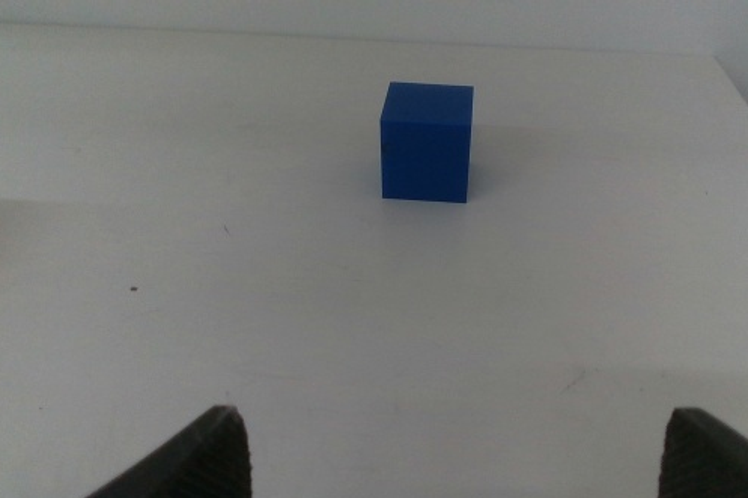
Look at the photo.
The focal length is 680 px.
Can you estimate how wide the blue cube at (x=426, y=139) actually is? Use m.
Approx. 0.050 m.
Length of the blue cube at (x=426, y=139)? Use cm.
Approx. 7.2 cm.
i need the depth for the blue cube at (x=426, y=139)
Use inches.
Approx. 15.1 in.
